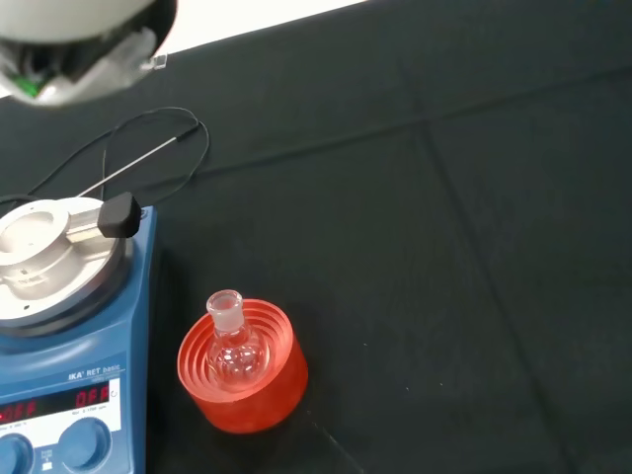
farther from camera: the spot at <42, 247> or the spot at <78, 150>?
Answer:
The spot at <78, 150>
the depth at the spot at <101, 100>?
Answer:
Around 90.6 centimeters
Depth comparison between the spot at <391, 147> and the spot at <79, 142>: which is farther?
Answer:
The spot at <79, 142>
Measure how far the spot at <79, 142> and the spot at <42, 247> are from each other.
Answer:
Around 37.6 centimeters
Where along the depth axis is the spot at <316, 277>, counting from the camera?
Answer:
Around 57.0 centimeters
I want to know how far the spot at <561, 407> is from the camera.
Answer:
Around 43.5 centimeters
